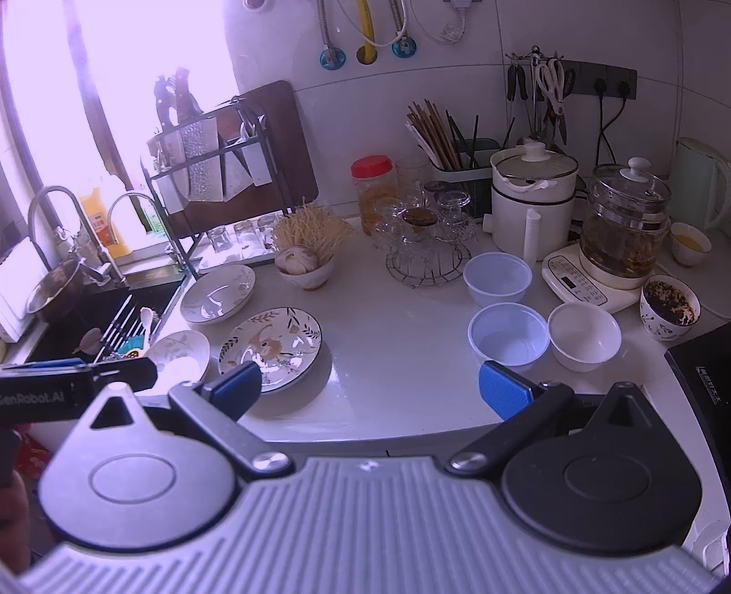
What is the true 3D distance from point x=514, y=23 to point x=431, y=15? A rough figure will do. approximately 0.19 meters
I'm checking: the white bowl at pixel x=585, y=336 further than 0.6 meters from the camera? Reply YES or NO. NO
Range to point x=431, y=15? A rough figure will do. approximately 0.55 meters
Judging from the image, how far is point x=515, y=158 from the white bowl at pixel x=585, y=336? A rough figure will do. approximately 0.35 meters
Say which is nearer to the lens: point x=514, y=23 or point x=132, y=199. point x=514, y=23
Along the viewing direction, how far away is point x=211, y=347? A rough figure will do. approximately 0.58 meters
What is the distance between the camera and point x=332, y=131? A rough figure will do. approximately 0.72 meters
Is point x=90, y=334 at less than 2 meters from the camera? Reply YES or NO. YES
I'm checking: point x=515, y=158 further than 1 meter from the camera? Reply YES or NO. NO
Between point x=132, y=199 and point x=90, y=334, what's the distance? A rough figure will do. approximately 0.53 meters
